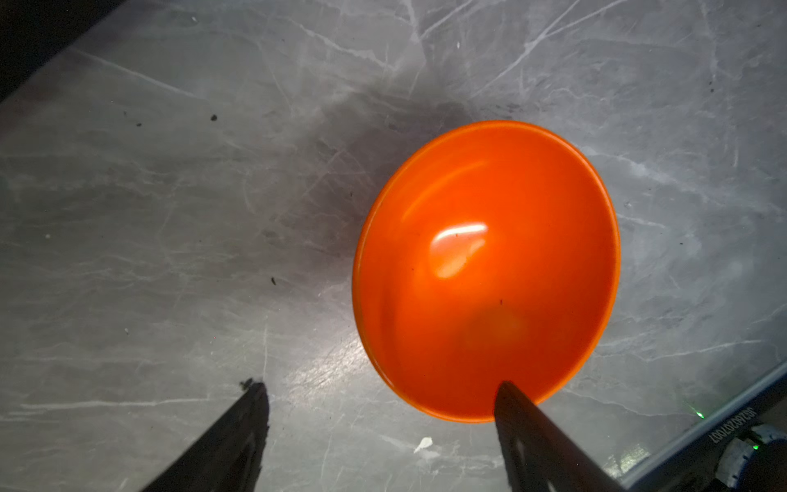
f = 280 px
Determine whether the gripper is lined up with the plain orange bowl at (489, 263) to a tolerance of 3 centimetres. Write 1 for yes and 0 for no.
0

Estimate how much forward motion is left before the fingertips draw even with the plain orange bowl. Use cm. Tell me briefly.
Looks like 7.0 centimetres.

